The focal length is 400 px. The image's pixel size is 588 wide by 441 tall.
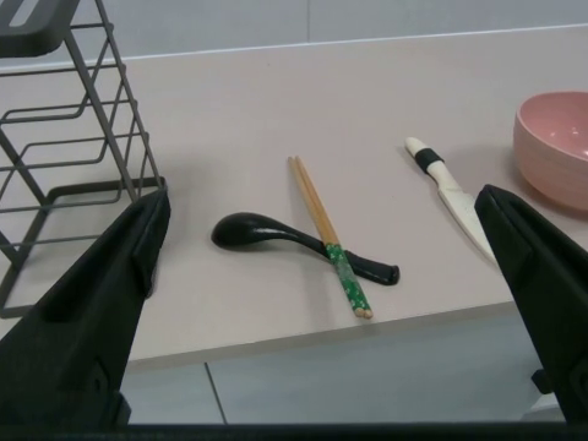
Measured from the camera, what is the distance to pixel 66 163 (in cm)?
36.1

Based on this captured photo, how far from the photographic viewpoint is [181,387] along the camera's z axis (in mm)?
333

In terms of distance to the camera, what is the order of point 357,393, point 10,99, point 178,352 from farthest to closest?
point 10,99, point 357,393, point 178,352

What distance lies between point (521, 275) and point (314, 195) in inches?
11.35

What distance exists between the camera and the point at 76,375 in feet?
0.23

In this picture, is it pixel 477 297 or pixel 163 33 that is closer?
pixel 477 297

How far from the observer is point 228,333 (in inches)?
11.62

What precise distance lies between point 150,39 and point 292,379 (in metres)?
0.64

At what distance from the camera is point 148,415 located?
36.0 cm

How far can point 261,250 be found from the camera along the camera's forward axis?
13.97 inches

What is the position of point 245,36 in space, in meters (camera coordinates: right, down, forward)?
(-0.088, -0.335, 0.736)

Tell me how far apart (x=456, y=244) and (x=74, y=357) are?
33.9cm

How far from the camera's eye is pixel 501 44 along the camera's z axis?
2.458 feet

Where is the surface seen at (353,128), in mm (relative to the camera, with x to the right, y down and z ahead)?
(76, -118, 518)

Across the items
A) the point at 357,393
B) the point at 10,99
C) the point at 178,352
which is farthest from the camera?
the point at 10,99

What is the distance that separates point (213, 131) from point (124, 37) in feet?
1.10

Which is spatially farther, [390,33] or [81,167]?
[390,33]

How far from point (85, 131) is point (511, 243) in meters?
0.55

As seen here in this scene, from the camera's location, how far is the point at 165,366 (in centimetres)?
28.9

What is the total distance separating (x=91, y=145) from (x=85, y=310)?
480mm

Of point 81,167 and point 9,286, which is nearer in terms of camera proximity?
point 9,286

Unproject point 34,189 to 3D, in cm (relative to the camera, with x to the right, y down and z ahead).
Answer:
(-25.1, -3.0, 39.1)

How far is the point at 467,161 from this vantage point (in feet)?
1.49
